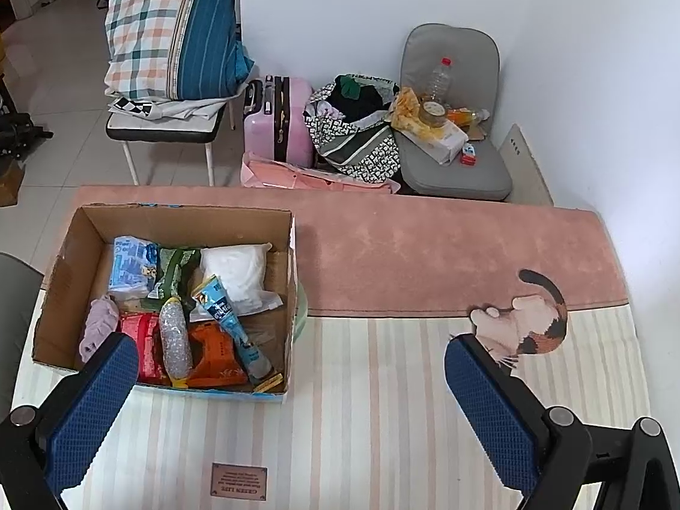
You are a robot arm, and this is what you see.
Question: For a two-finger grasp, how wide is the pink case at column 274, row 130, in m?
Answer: roughly 0.195 meters

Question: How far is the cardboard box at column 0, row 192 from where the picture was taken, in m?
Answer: roughly 1.481 meters

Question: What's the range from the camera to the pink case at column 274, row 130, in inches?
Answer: roughly 46.3 inches

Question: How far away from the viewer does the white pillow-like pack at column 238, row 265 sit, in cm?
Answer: roughly 52.7 centimeters

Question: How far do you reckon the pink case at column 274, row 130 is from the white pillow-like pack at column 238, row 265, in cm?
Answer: roughly 74.9 centimeters

